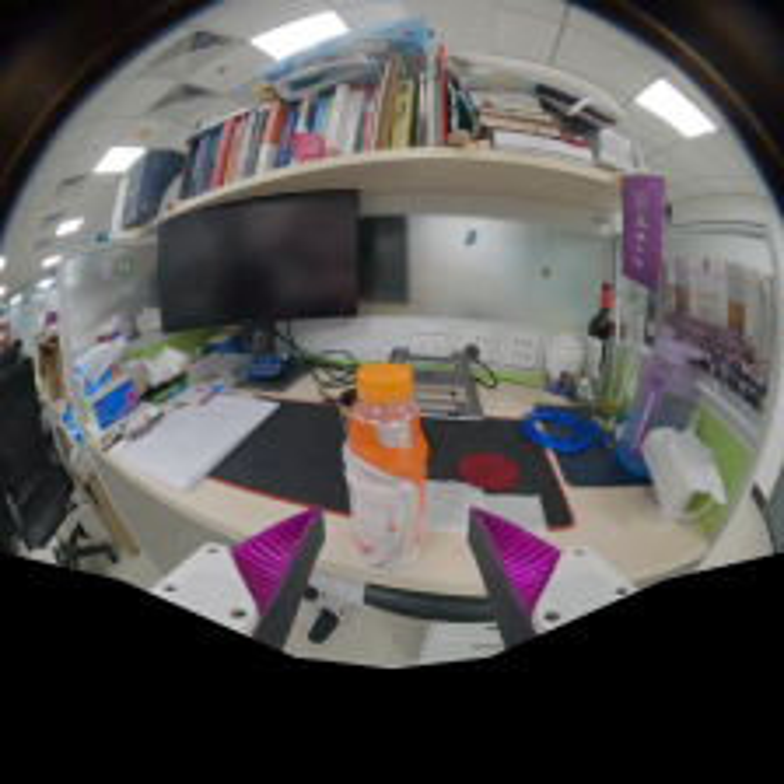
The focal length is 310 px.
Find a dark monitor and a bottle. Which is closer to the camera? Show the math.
Dark monitor: pixel (278, 257), depth ~ 64.2 cm
Bottle: pixel (386, 453), depth ~ 20.1 cm
Depths: 20.1 < 64.2
Answer: bottle
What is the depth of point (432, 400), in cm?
61.5
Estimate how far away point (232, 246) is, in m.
0.610
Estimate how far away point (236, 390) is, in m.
0.680
